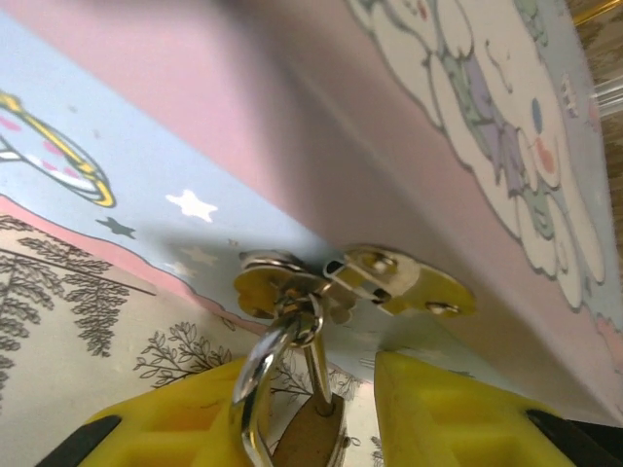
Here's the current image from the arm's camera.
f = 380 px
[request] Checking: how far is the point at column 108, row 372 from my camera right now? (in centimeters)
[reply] 7.9
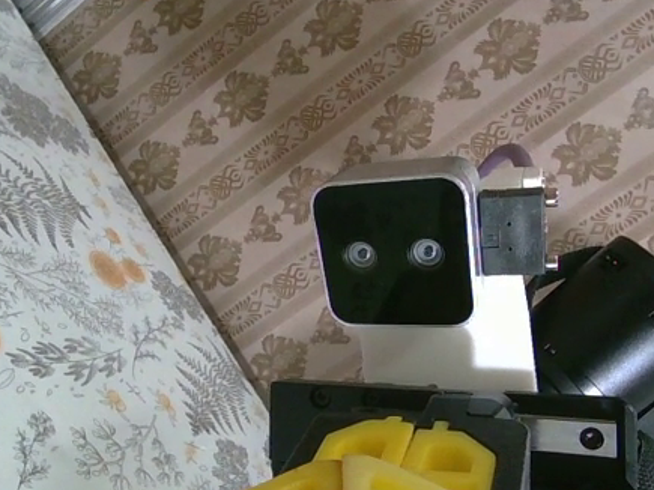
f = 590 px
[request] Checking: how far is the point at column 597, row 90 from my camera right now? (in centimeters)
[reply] 61.6
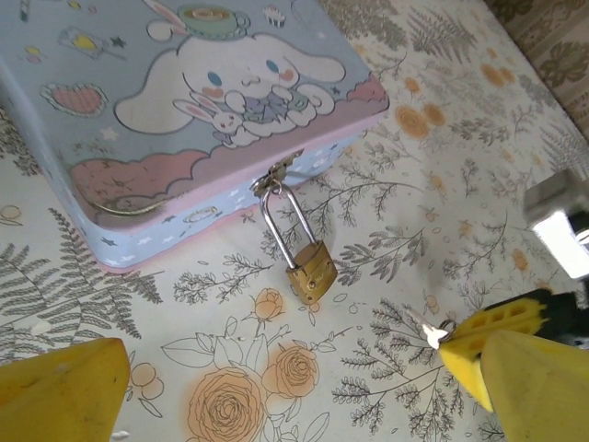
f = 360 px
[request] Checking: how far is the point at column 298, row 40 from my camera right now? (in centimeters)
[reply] 19.8
